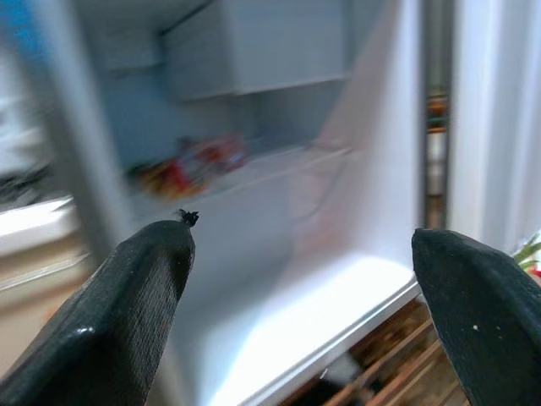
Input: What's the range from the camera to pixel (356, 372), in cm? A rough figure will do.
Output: 43 cm
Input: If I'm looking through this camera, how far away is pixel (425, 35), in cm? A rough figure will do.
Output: 41 cm
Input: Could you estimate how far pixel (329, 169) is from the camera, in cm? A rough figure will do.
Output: 58 cm
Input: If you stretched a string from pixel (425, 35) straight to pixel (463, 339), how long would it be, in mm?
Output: 429 mm
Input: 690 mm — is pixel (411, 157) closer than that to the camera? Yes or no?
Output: yes
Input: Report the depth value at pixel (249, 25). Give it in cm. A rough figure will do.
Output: 39 cm
